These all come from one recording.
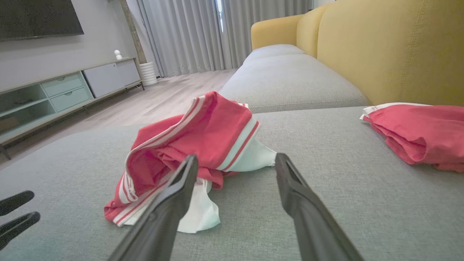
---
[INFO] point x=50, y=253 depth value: 0.20 m
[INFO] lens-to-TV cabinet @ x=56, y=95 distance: 1.77 m
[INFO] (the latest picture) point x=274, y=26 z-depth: 2.53 m
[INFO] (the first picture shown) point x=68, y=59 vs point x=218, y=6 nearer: point x=68, y=59
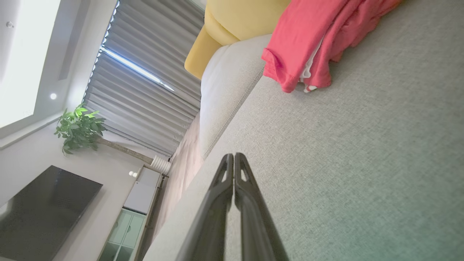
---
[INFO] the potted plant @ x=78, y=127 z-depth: 2.74 m
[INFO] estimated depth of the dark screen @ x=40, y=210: 1.90 m
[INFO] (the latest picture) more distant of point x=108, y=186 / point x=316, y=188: point x=108, y=186
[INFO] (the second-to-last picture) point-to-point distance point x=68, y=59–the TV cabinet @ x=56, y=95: 0.73 m
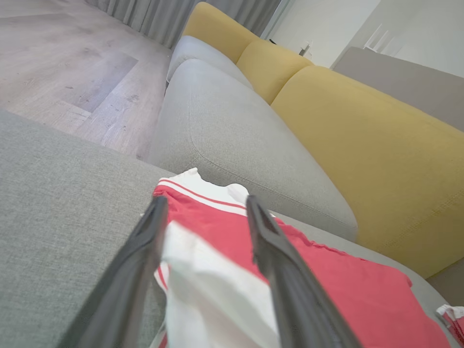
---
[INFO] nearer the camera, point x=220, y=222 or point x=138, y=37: point x=220, y=222
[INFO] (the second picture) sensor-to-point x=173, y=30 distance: 3.11 m
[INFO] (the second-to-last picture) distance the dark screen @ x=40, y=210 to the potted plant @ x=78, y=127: 1.34 m
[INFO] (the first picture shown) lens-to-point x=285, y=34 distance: 2.52 m
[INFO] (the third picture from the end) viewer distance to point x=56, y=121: 2.09 m
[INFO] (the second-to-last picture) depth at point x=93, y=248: 1.99 m
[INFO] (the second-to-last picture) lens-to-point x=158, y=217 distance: 2.41 m
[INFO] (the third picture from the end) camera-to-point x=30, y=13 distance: 1.81 m
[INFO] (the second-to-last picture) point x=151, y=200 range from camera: 2.58 m
